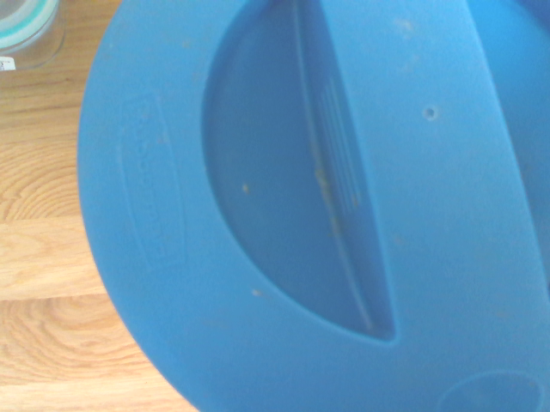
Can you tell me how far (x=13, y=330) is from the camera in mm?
296

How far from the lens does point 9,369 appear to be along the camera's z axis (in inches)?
11.51

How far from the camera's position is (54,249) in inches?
11.91

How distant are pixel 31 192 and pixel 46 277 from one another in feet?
0.167

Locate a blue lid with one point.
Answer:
(292, 206)

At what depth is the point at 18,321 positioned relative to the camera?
0.296 meters

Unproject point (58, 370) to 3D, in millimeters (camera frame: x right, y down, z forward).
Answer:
(-120, 91, 293)

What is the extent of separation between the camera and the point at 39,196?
0.307 meters

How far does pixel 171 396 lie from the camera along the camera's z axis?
29.3 cm

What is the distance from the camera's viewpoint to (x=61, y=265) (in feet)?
0.988

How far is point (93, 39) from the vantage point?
0.324m

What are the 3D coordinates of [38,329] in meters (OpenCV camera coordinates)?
(-0.133, 0.069, 0.296)
